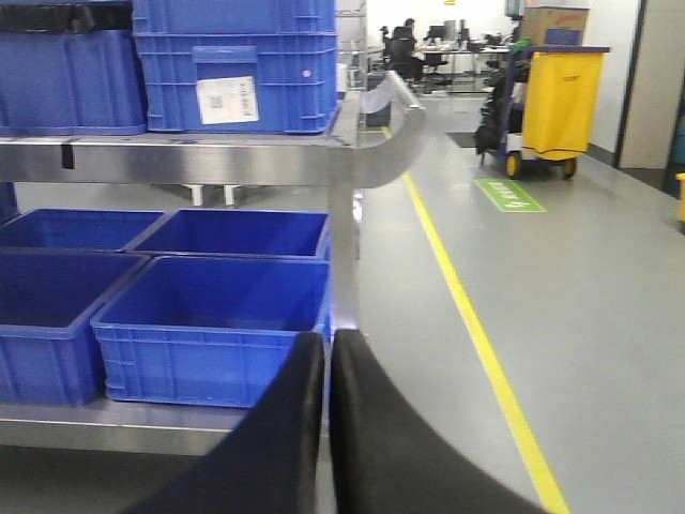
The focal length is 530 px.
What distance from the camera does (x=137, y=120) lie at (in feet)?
3.018

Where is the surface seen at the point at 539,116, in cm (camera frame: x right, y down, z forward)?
(142.1, -80.4, 364.6)

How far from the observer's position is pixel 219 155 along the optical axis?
748mm

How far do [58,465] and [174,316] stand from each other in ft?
1.668

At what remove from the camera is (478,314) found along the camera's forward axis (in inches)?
81.26

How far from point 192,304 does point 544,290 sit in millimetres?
1581

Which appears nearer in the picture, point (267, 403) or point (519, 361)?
point (267, 403)

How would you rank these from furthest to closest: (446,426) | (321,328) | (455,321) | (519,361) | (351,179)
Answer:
(455,321) → (519,361) → (446,426) → (321,328) → (351,179)

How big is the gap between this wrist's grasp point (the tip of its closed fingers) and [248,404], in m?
0.911

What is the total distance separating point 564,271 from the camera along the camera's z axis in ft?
8.023

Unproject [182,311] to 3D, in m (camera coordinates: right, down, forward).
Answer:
(-0.361, 0.187, 1.279)

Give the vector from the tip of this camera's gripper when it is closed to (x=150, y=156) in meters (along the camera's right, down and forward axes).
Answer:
(-0.260, -0.139, 0.636)

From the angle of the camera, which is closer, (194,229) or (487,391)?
(194,229)

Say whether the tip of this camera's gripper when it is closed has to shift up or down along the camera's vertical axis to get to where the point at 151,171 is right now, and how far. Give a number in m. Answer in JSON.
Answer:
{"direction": "up", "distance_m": 0.119}

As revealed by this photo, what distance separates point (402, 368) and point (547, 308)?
744 millimetres

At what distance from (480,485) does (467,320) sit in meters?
2.038

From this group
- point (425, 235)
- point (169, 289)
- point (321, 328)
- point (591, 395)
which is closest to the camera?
point (321, 328)

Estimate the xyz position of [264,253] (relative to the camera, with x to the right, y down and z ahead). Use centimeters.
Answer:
(-19.1, 5.6, 149.8)

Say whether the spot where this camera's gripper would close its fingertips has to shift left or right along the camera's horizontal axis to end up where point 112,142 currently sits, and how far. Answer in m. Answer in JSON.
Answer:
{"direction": "left", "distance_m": 0.317}

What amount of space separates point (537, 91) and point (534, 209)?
0.907 m

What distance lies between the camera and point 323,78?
3.056ft

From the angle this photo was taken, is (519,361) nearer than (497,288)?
Yes

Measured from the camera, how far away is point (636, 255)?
2.607m

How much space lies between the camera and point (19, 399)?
97.5 centimetres

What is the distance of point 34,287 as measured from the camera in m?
1.265

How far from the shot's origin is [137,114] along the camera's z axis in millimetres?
920

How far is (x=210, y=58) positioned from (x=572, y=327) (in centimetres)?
168.8
